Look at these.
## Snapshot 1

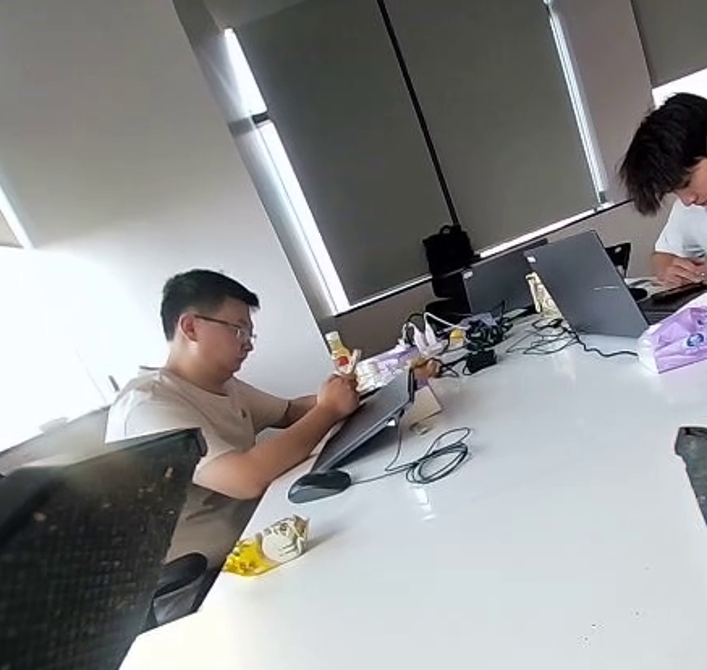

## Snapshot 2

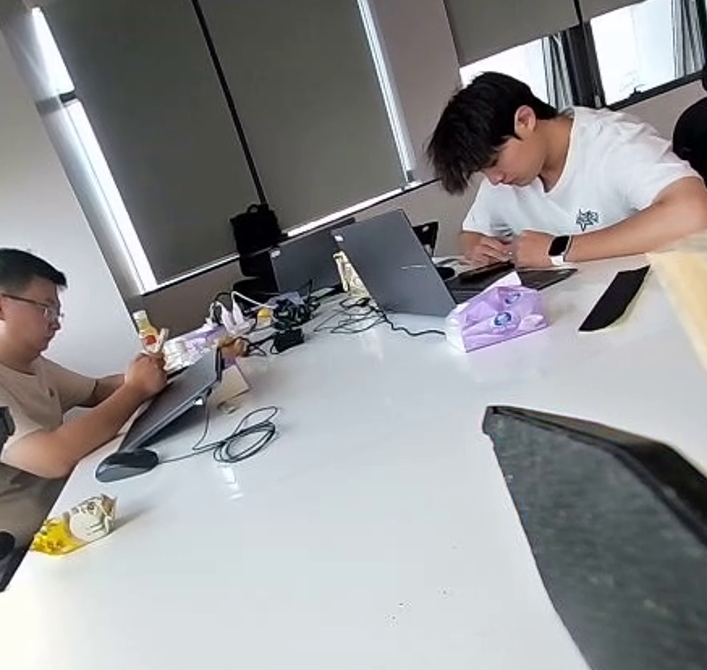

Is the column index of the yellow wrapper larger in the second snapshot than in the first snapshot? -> No.
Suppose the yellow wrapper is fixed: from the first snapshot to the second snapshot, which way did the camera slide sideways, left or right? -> Right.
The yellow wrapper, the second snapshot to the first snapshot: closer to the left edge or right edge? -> Right edge.
